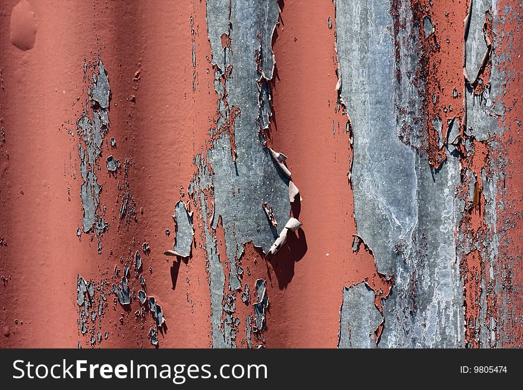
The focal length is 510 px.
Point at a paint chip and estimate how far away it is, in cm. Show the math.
Position in the image: (283, 235)
Endpoints: (270, 253), (296, 219)
Apparent span = sqrt((296 - 270)**2 + (253 - 219)**2) = 43 px
True span ~ 2.5 cm
Depth = focal length * true span / apparent span = 510 * 2.5 / 43 = 29.7 cm
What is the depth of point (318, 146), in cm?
29.9
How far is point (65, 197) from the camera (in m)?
0.31
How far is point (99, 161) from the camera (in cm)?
30.2
